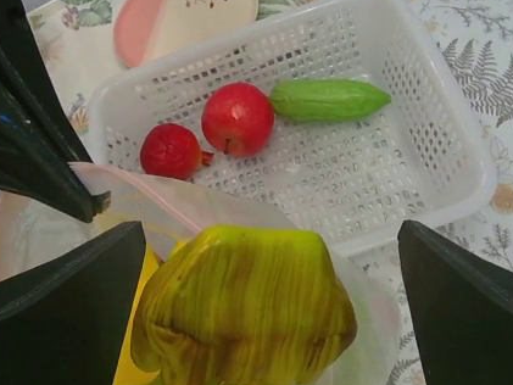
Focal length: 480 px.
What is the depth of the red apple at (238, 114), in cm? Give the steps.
Actual span ≈ 7.8 cm
Opposite edges: (226, 153), (249, 84)
Span in pixels = √((249 − 226)² + (153 − 84)²) = 73 px
Depth = focal length × actual span ÷ span in pixels = 480 × 7.8 ÷ 73 = 51.3 cm
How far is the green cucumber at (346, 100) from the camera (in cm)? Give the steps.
Actual span ≈ 13.1 cm
Opposite edges: (269, 100), (390, 100)
Span in pixels = 390 − 269 = 121 px
Depth = focal length × actual span ÷ span in pixels = 480 × 13.1 ÷ 121 = 52.0 cm
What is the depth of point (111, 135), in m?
0.509
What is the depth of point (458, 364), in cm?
10.2
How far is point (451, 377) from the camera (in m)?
0.106
